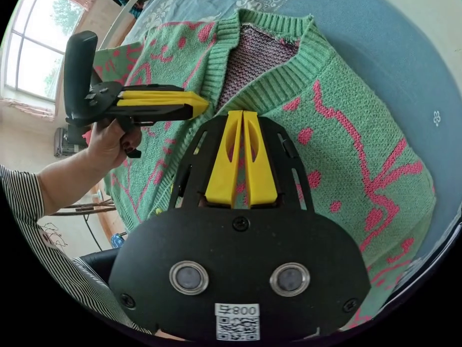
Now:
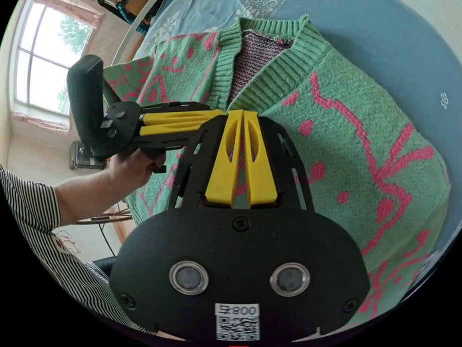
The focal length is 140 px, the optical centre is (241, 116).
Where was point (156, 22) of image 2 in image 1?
[149, 6]
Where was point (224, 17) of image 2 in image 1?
[222, 7]
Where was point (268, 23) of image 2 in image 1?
[269, 17]
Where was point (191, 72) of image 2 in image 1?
[181, 62]
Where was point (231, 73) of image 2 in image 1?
[225, 67]
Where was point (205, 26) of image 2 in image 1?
[201, 14]
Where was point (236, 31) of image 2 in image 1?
[235, 25]
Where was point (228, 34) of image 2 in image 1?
[226, 28]
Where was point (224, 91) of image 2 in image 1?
[215, 87]
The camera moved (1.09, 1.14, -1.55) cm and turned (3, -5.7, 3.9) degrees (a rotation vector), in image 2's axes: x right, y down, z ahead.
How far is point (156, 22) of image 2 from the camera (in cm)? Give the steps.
Match in image 1: (149, 6)
Lens distortion: too large to triangulate
Depth ≈ 64.4 cm
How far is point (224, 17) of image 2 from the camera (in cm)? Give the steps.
Match in image 1: (222, 7)
Lens distortion: too large to triangulate
Depth ≈ 35.7 cm
